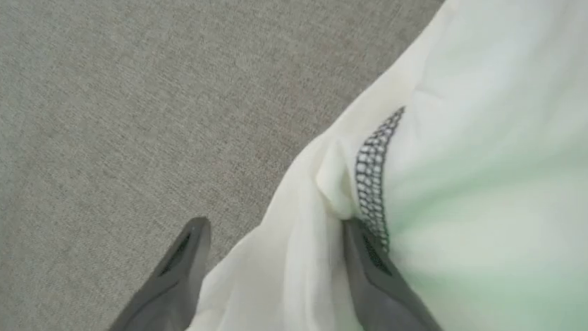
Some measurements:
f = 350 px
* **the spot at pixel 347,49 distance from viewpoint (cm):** 12.6
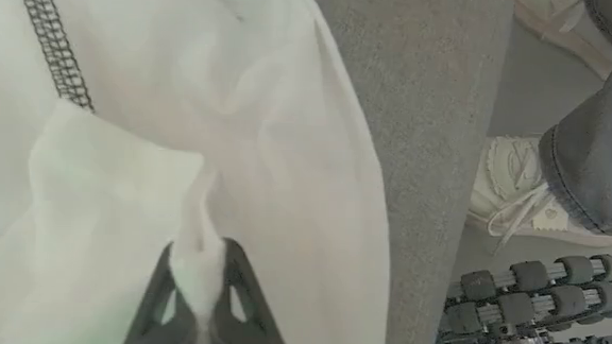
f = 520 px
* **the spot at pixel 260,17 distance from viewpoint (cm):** 19.4
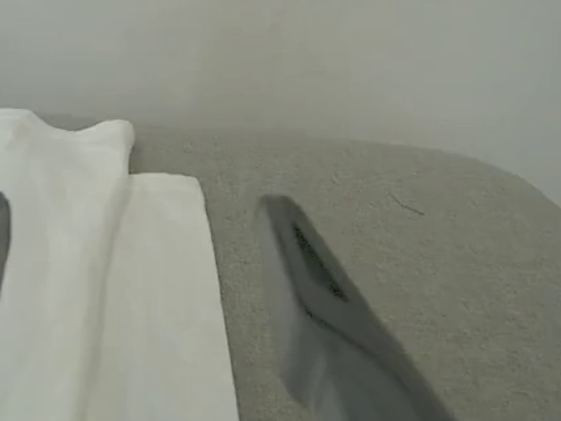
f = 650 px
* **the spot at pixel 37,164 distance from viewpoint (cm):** 32.1
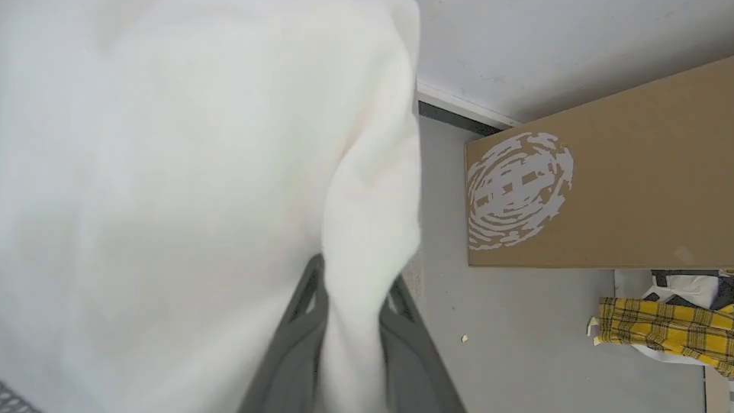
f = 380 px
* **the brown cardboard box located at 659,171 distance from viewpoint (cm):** 49.2
